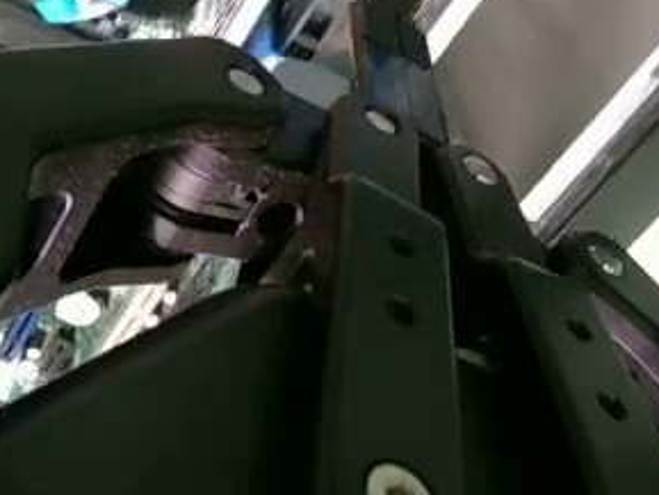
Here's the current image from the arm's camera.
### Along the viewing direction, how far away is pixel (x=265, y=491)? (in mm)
Around 73 mm.

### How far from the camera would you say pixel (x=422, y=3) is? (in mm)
195 mm or so.

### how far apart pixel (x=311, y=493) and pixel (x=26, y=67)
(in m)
It comes to 0.054 m.

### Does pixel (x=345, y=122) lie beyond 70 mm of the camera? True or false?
true

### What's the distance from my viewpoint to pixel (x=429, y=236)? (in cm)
Pixel (x=429, y=236) sits about 10.0 cm away.

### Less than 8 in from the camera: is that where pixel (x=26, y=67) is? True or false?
true

